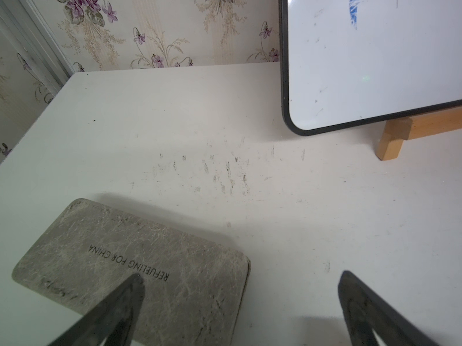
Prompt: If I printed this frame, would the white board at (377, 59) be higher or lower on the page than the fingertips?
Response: higher

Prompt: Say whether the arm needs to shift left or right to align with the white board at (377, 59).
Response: right

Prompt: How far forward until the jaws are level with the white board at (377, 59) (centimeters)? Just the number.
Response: 12.9

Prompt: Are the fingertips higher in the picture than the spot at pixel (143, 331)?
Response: yes

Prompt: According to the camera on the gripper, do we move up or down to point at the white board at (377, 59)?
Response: up

